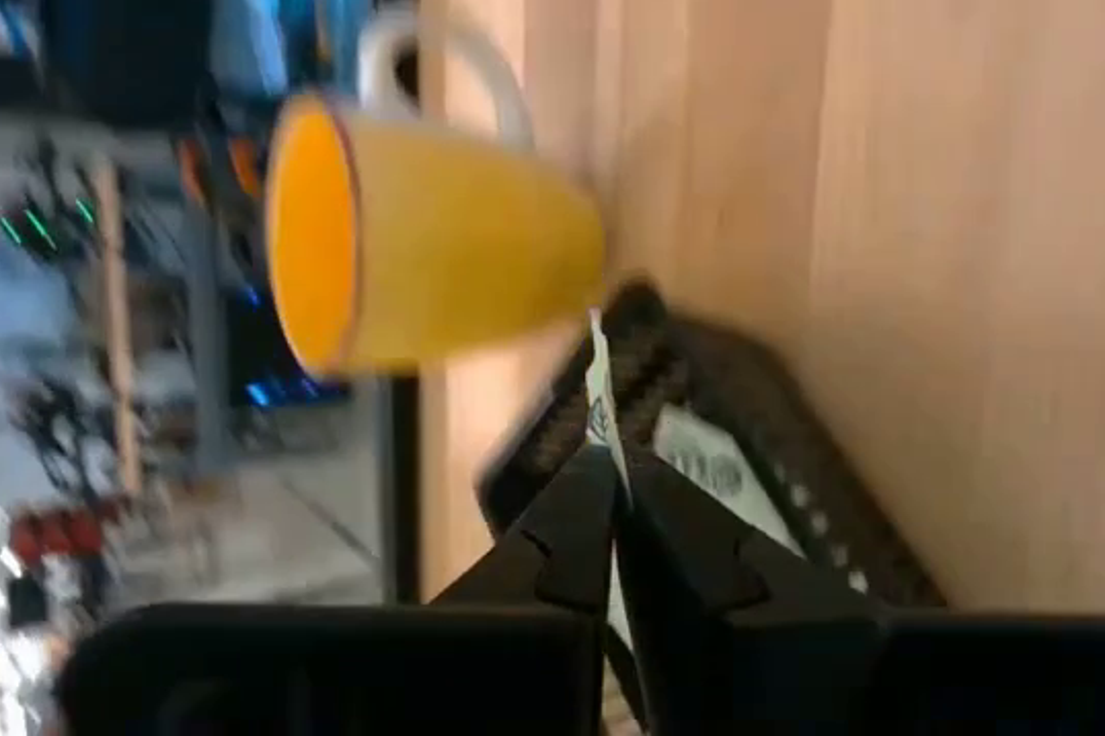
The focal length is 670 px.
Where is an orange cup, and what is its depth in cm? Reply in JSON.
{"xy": [426, 241], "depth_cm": 19.0}
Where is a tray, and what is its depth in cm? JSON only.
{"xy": [771, 416], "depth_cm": 15.6}
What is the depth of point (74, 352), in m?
2.74
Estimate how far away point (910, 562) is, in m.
0.16
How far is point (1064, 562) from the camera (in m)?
0.14
